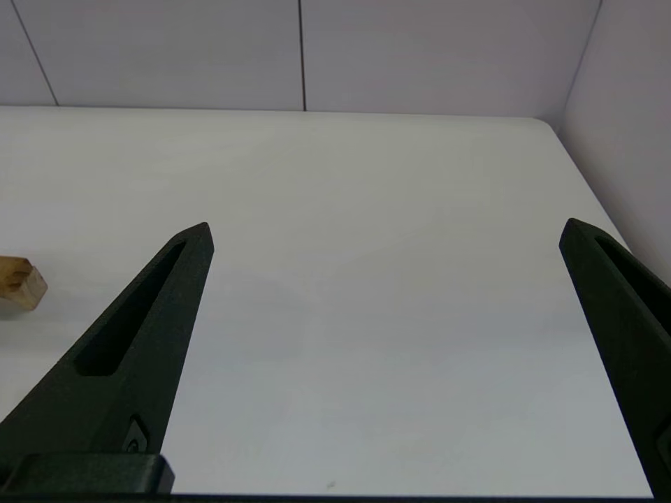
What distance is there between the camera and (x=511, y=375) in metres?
0.346

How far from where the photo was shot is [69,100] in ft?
2.270

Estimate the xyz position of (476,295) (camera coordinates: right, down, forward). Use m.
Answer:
(0.129, 0.041, 0.409)

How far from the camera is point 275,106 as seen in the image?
680 mm

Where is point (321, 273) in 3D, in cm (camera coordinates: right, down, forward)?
(-1.4, 2.1, 43.1)

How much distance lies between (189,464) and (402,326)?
0.629ft

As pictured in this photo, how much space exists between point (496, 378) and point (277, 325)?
0.181m

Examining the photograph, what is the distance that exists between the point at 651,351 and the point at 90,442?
3.76 inches

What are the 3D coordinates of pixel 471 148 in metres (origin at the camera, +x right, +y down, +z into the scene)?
(0.187, -0.141, 0.616)

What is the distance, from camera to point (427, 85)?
646 mm

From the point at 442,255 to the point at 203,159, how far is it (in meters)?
0.335

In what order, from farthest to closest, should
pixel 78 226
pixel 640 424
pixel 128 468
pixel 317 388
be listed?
pixel 78 226
pixel 317 388
pixel 640 424
pixel 128 468

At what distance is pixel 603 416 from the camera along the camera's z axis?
0.320 meters

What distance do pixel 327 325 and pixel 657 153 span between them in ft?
1.243

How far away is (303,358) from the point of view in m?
0.359

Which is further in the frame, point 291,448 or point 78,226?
point 78,226

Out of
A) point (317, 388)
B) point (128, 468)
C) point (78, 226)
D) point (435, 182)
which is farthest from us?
point (435, 182)

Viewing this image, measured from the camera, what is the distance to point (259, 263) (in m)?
0.441

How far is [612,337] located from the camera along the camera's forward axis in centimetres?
9.6

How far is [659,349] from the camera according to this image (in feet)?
0.263

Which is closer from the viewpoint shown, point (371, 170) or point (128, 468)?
point (128, 468)

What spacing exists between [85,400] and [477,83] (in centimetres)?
67.3
